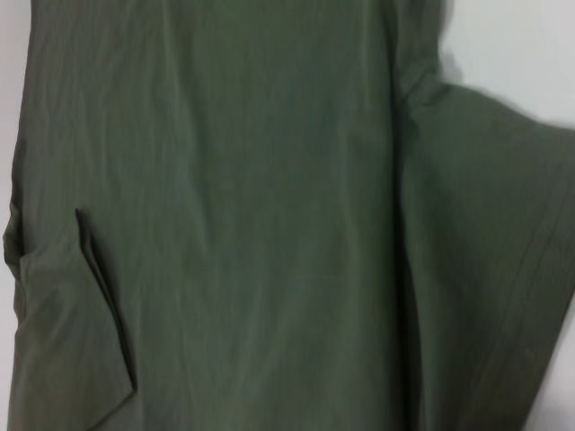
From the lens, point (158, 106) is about 16.4 inches away.
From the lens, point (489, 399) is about 8.0 inches away.
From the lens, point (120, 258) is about 16.0 inches away.
